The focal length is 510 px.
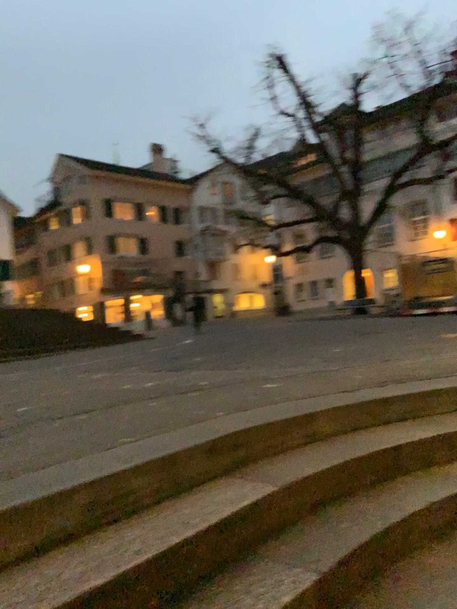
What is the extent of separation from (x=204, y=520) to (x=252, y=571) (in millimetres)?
223

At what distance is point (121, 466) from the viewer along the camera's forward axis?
5.92 feet

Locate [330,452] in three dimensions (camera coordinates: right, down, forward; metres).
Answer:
(0.50, 0.74, 2.44)

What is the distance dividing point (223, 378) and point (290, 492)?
8.44 feet

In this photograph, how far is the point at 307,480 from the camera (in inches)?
82.8

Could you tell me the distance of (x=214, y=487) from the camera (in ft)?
6.63

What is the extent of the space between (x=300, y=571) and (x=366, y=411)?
1344 millimetres

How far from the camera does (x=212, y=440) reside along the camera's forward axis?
2135mm

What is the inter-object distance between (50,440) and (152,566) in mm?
1097

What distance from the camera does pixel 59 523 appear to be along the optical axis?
157 cm

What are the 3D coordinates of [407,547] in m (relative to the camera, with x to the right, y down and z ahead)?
(0.68, 0.95, 1.94)

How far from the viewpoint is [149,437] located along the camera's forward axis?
87.5 inches

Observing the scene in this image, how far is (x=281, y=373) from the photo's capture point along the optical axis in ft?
15.0

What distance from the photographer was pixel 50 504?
157cm

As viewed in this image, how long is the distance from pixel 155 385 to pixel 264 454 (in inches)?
89.0

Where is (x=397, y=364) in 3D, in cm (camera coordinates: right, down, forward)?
(146, 57, 436)

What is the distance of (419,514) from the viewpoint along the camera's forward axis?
2033 mm
